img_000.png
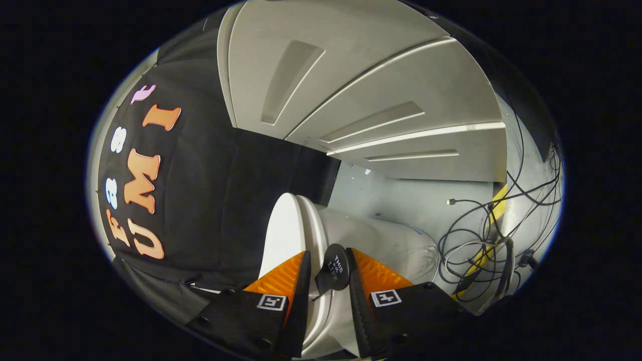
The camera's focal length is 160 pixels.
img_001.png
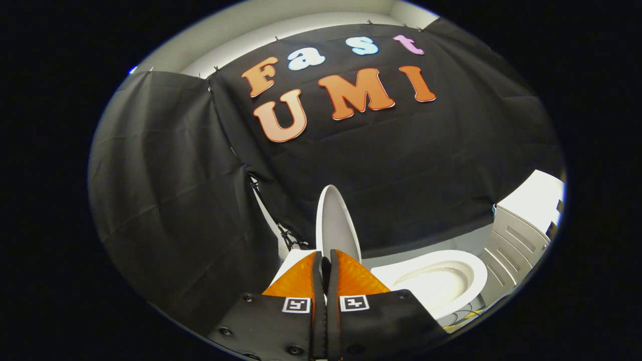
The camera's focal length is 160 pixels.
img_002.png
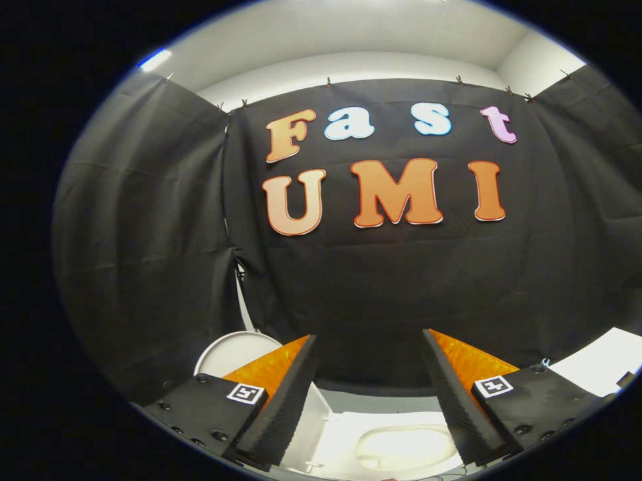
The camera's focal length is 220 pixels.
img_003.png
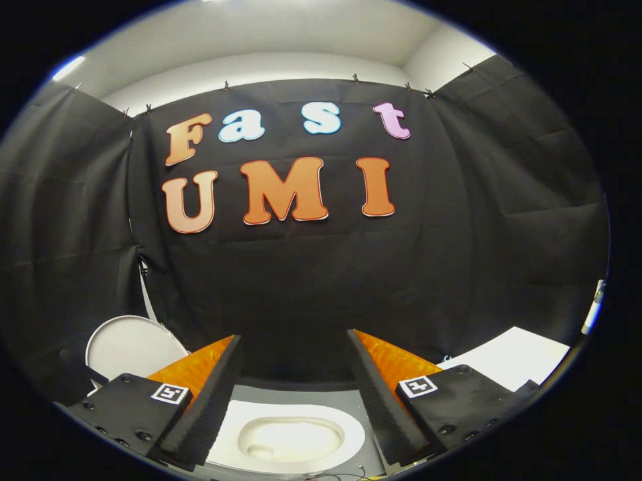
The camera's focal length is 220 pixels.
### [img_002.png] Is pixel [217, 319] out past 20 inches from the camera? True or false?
True.

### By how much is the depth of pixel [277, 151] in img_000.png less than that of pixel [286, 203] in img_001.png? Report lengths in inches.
16.2 inches.

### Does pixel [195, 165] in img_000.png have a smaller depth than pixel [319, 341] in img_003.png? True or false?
True.

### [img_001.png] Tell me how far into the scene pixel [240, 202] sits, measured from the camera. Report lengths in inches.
About 41.1 inches.

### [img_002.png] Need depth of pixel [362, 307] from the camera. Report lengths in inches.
About 41.5 inches.

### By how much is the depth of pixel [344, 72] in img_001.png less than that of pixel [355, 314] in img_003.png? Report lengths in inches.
11.3 inches.

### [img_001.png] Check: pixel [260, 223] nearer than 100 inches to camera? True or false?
True.

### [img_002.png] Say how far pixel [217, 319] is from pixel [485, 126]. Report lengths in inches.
About 77.5 inches.

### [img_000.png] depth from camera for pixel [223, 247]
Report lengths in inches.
About 36.1 inches.

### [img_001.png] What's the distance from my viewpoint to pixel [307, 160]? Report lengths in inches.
About 43.4 inches.

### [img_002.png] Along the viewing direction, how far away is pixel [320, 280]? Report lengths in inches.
About 44.4 inches.

